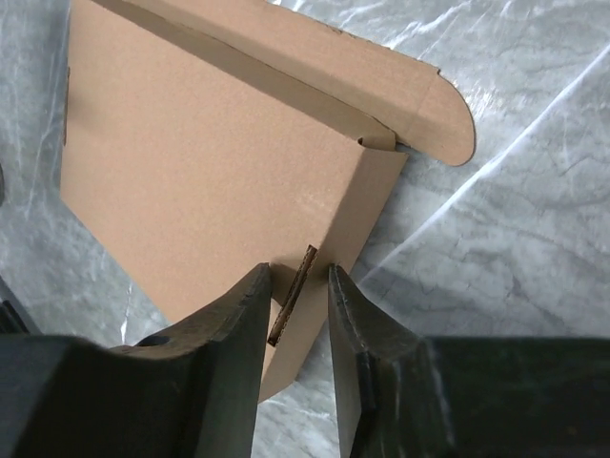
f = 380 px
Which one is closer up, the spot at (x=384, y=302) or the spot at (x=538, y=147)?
the spot at (x=538, y=147)
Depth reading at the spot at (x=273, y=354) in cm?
about 14.9 centimeters
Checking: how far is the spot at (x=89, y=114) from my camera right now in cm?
about 21.1 centimeters
